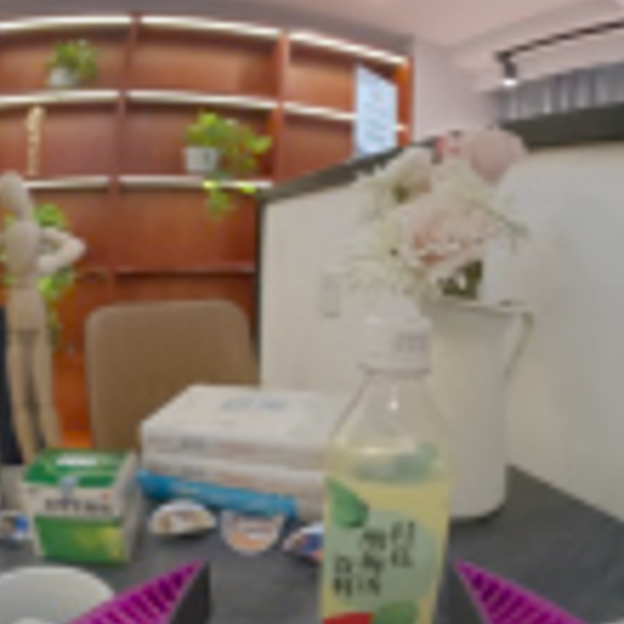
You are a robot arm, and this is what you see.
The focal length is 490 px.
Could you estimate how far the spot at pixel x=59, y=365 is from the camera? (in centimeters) It's roughly 223.2 cm from the lens.
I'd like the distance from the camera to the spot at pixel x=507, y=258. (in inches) Roughly 22.8 in.
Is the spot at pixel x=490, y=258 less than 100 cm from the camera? Yes
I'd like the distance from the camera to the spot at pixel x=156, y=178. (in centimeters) Maybe 223.4 cm.
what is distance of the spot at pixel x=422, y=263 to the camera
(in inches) 14.7 in or so.
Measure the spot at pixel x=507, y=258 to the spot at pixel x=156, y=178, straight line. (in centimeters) About 200.8 cm.
